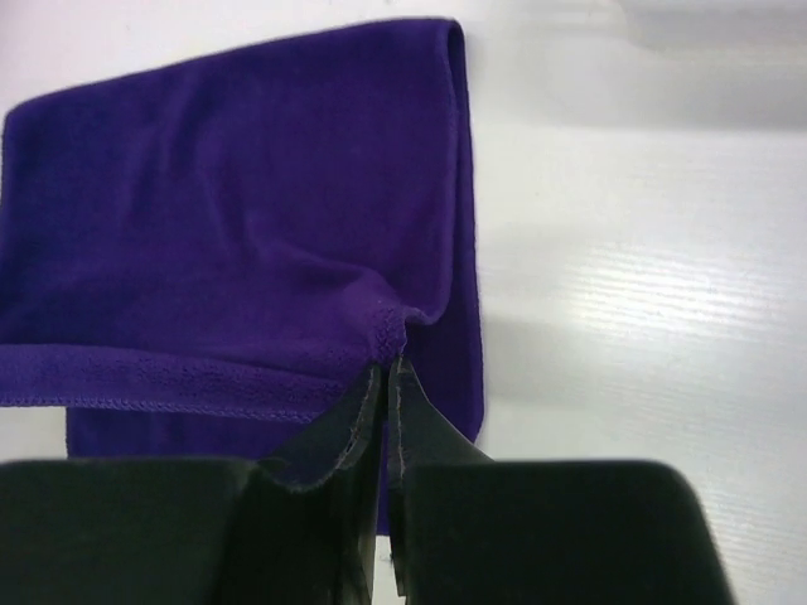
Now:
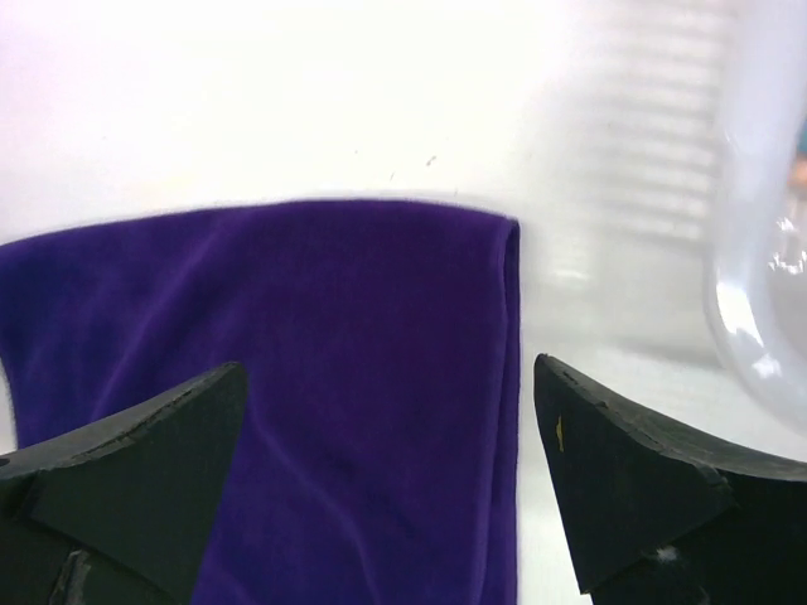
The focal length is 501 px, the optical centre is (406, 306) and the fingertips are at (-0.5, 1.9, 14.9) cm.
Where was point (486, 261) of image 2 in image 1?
[431, 50]
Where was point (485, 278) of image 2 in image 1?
[432, 62]
